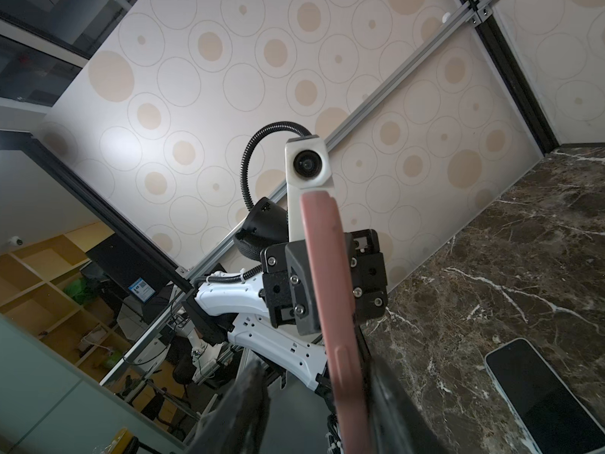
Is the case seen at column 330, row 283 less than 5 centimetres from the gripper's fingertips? yes
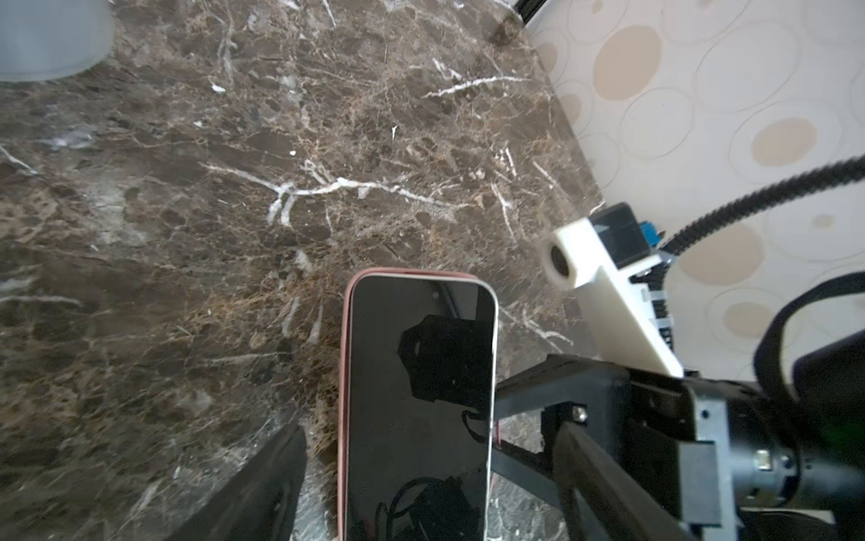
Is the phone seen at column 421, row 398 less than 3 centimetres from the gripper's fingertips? no
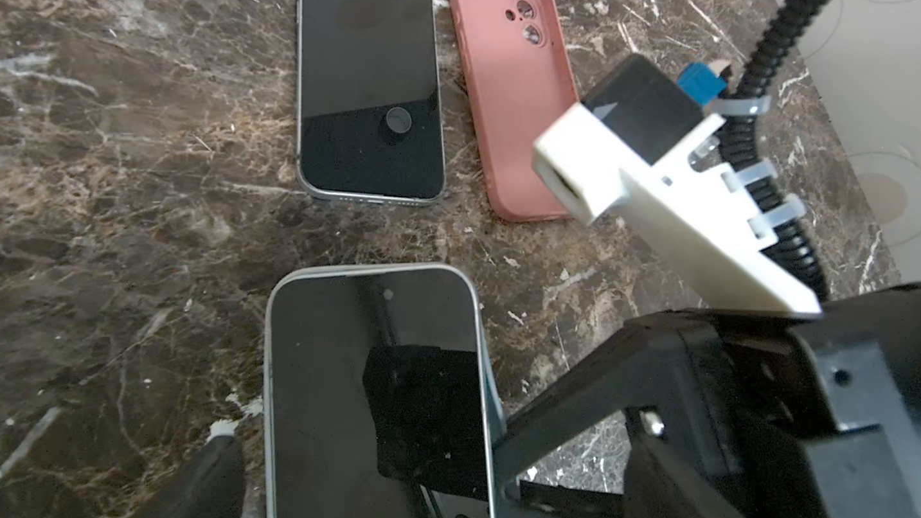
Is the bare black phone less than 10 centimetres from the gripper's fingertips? no
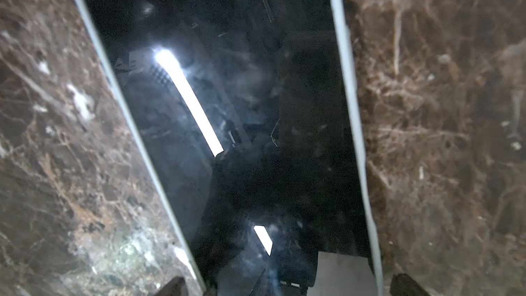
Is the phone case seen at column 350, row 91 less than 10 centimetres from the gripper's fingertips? yes
